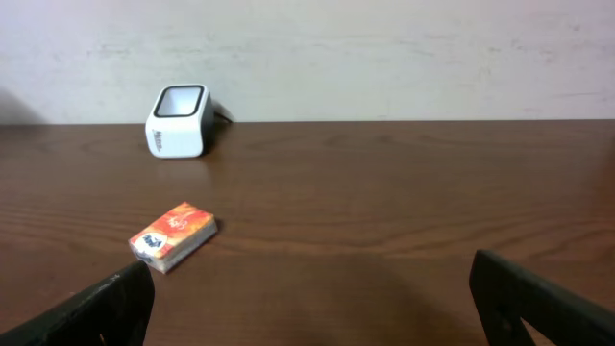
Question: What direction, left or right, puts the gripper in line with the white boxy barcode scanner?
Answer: left

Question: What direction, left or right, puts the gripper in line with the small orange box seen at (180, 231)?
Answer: left

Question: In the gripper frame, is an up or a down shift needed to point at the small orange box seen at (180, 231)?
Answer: down

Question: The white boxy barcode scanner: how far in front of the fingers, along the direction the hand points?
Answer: 0.392 m

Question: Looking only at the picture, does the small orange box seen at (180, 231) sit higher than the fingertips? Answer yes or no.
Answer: yes

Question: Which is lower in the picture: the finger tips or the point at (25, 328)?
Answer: the point at (25, 328)

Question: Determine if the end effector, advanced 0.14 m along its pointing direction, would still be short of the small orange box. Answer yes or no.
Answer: yes

